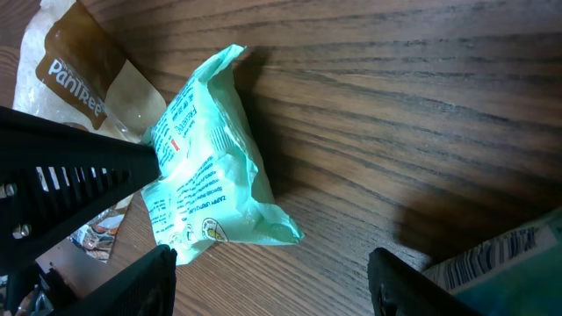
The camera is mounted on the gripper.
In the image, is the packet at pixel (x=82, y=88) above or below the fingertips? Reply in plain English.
The packet at pixel (x=82, y=88) appears above the fingertips in the image.
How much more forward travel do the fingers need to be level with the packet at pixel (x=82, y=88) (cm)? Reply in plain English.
It's 13.2 centimetres.
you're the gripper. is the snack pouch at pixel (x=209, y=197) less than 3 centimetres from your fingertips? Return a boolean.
False
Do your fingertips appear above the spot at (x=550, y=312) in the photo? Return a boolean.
True.
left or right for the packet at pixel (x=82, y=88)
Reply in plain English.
I'm going with left.
